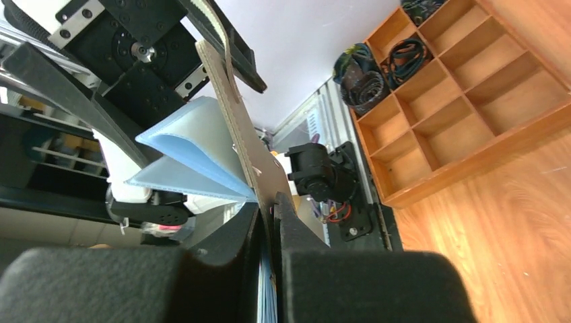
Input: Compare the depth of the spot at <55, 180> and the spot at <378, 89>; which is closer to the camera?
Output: The spot at <378, 89>
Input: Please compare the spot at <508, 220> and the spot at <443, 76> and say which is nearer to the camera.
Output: The spot at <508, 220>
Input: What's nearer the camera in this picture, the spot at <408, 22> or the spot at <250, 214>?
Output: The spot at <250, 214>
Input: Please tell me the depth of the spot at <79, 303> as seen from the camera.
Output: ~3.0 cm
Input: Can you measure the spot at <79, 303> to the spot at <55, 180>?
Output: ~481.8 cm
